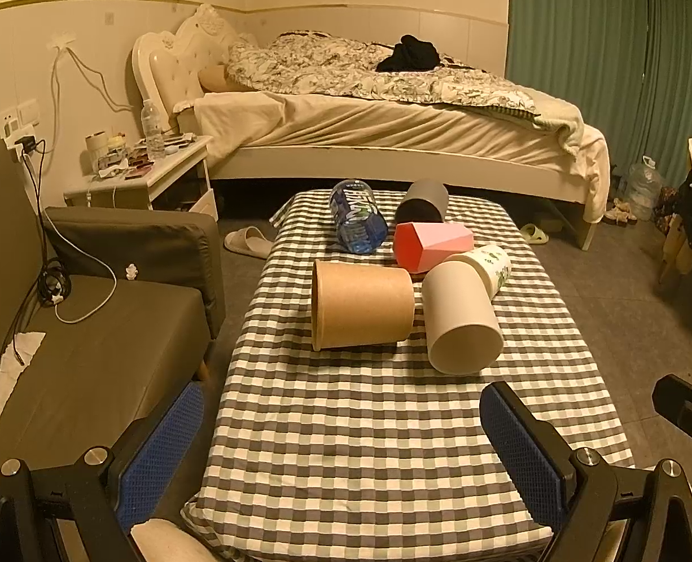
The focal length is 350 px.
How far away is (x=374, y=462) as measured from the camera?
0.806ft

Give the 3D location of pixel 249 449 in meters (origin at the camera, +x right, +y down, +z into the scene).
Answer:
(-0.077, 0.136, 0.248)

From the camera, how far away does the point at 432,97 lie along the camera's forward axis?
119.6 centimetres

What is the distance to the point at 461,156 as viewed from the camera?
126.7 cm

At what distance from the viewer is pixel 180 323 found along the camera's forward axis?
2.169ft

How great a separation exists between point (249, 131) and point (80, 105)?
2.282 feet

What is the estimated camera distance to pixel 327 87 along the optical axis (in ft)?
4.248

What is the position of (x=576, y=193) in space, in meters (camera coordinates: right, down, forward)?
(1.047, -0.399, 1.291)

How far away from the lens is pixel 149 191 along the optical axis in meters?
0.866

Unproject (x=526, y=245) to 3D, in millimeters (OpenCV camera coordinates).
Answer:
(289, -58, 503)

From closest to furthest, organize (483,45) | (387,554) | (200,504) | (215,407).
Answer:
(387,554) → (200,504) → (215,407) → (483,45)

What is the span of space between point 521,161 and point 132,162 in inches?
58.17

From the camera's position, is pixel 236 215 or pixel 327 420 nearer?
pixel 327 420

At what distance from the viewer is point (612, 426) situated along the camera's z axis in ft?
0.817

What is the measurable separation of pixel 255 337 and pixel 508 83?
75.24 inches

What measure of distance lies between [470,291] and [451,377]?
0.084 metres

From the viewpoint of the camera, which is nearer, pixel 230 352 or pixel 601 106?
pixel 230 352

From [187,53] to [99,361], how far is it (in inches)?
58.74

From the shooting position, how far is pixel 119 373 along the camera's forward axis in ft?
1.727

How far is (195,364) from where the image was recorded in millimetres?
730

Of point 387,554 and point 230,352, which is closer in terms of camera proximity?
point 387,554

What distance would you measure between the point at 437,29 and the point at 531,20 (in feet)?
2.772

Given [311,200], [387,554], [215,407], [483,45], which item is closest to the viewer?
[387,554]
